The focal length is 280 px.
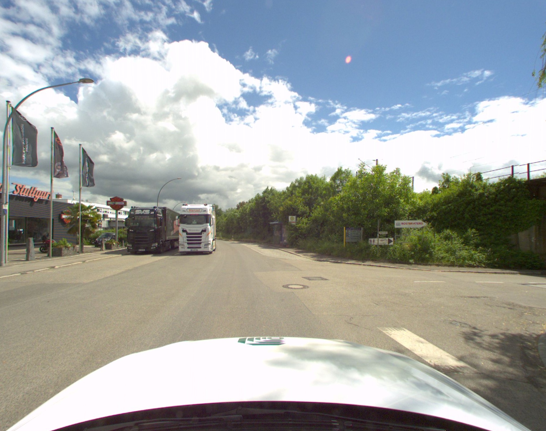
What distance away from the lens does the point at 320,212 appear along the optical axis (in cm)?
2748

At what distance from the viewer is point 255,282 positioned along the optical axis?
29.4ft

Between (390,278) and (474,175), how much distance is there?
1511cm

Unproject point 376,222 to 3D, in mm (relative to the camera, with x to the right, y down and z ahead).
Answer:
(7327, 532, 20735)

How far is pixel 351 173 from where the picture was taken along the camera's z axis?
27.2m

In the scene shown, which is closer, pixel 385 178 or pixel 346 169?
pixel 385 178

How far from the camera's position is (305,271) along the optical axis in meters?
11.9

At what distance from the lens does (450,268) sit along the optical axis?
16.3m

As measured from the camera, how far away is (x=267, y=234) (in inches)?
1845

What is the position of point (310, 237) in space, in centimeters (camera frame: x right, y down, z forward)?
(363, 213, 2811)

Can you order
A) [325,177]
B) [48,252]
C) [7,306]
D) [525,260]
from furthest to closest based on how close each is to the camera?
[325,177] → [48,252] → [525,260] → [7,306]

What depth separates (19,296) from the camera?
6710mm

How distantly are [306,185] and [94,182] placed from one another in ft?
70.5

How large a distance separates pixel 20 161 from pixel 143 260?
26.3 ft

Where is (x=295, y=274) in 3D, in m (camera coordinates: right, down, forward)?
(0.84, 2.26, 10.84)

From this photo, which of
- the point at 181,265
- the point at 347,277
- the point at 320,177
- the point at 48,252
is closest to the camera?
the point at 347,277

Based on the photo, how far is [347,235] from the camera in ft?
68.2

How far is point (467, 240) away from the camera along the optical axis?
19.0m

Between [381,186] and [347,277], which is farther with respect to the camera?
[381,186]

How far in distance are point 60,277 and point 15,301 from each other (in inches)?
164

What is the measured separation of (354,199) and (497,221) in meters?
9.23

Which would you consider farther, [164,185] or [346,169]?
[164,185]

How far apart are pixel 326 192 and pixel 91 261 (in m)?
19.9
